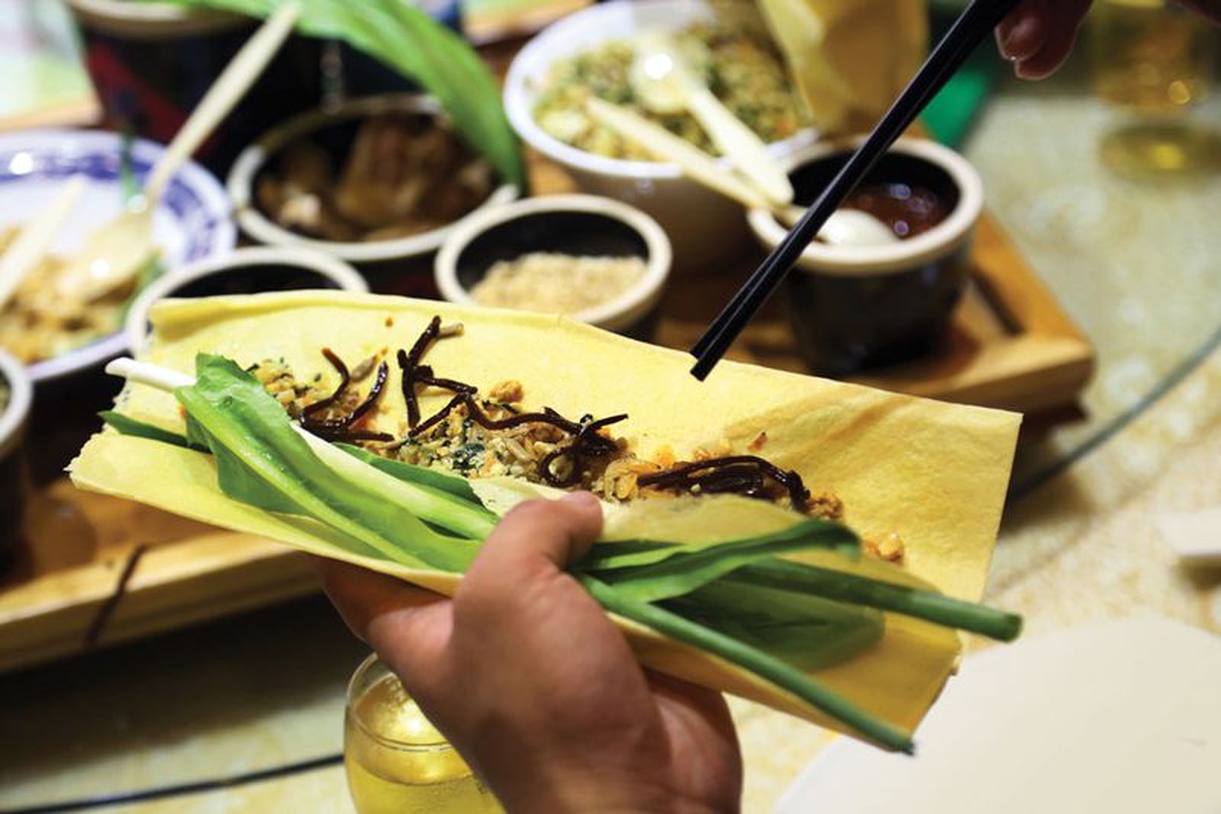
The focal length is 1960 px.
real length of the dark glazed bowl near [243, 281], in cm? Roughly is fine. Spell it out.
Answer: nine centimetres
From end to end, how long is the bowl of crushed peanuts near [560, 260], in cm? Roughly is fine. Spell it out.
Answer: nine centimetres
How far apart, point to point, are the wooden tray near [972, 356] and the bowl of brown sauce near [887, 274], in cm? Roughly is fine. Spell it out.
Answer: six centimetres
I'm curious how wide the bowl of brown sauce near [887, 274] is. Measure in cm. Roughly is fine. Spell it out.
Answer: ten centimetres
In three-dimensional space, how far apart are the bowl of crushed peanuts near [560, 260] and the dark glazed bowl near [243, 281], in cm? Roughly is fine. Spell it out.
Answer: thirteen centimetres
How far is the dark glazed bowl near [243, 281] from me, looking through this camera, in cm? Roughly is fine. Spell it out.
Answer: seventy-nine centimetres
